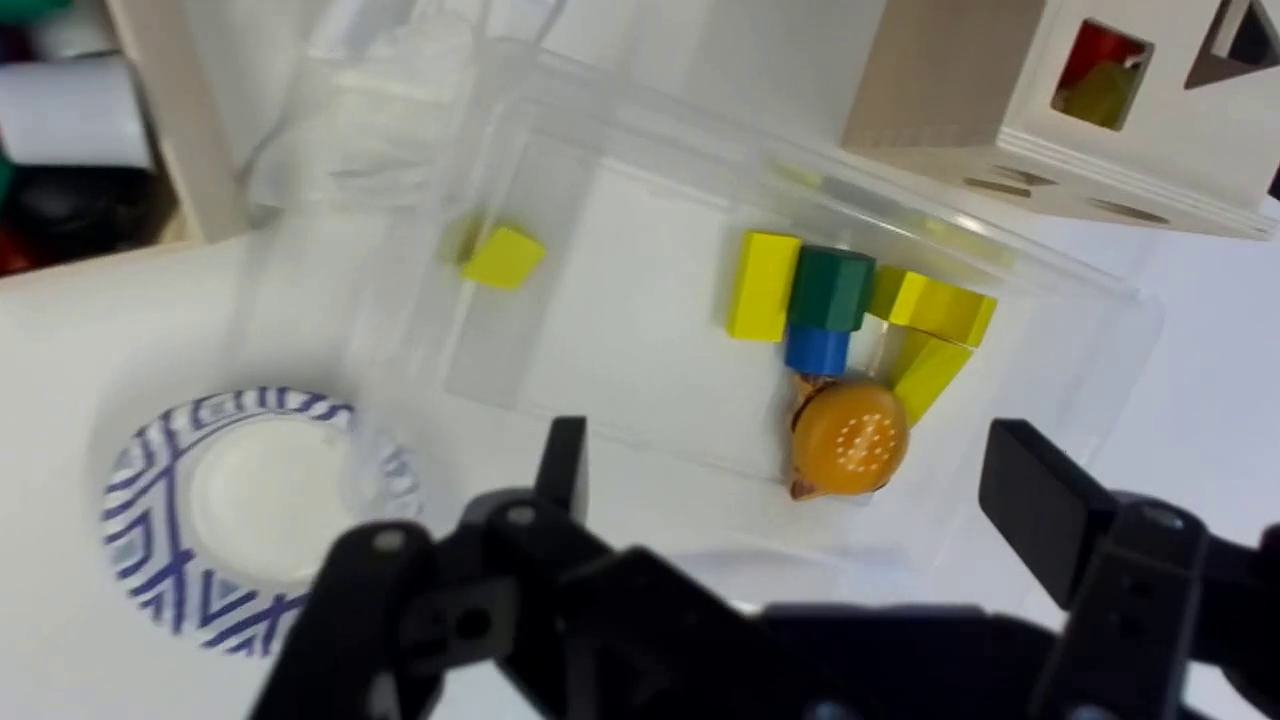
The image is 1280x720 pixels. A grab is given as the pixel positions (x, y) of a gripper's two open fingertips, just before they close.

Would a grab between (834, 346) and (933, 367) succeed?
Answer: No

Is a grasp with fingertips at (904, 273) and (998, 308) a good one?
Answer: No

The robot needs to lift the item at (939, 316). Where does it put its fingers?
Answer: [[874, 348], [967, 377]]

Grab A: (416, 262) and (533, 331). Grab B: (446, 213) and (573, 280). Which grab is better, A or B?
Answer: B

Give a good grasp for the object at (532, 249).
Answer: [[420, 245], [584, 268]]

